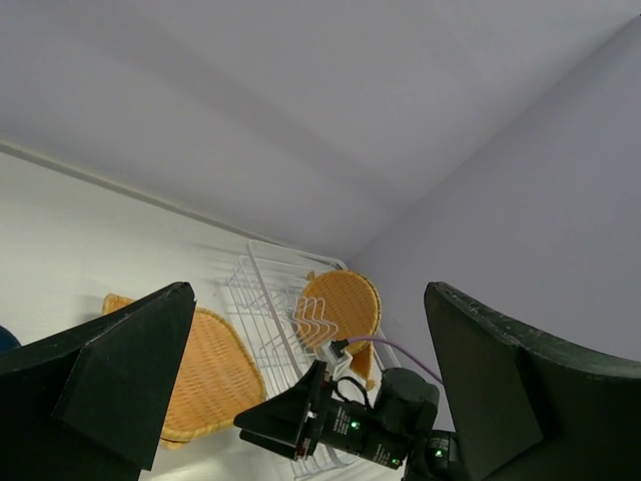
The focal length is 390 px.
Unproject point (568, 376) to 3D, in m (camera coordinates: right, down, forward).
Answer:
(0.041, 0.021, 0.064)

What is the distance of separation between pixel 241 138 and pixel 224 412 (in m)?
0.495

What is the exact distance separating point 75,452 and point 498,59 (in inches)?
37.34

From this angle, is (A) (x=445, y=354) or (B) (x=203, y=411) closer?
(A) (x=445, y=354)

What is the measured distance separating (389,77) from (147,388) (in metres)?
0.768

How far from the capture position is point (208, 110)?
2.264ft

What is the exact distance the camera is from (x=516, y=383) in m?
0.081

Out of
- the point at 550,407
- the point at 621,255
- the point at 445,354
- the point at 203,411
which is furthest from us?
the point at 621,255

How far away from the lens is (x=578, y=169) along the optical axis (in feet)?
2.751

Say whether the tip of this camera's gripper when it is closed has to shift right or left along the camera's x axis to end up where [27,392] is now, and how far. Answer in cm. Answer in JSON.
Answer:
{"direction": "left", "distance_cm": 4.6}

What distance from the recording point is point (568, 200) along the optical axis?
838mm

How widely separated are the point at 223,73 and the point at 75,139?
0.273m

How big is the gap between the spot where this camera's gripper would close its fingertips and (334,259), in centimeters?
102.3

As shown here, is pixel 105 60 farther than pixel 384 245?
No

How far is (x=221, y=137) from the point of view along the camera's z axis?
0.742 m

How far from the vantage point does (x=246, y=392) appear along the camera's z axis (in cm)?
54.8

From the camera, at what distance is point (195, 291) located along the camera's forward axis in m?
0.688

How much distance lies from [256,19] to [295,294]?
21.93 inches

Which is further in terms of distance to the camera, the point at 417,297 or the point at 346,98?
the point at 417,297

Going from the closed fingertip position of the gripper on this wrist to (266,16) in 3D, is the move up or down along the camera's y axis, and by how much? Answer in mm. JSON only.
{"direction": "up", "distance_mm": 368}

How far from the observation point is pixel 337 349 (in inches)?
21.27

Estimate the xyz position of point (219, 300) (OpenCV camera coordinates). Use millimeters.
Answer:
(-189, 98, 716)

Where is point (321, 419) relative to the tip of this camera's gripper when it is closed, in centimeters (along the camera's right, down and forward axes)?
(0.3, 18.5, 30.6)

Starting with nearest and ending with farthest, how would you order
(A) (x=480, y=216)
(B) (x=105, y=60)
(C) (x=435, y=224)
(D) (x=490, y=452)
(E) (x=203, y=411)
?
(D) (x=490, y=452)
(E) (x=203, y=411)
(B) (x=105, y=60)
(A) (x=480, y=216)
(C) (x=435, y=224)

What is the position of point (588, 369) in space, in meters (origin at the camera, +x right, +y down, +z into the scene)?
(0.044, 0.020, 0.065)

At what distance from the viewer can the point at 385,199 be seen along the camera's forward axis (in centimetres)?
104.9

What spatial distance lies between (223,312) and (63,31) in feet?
1.569
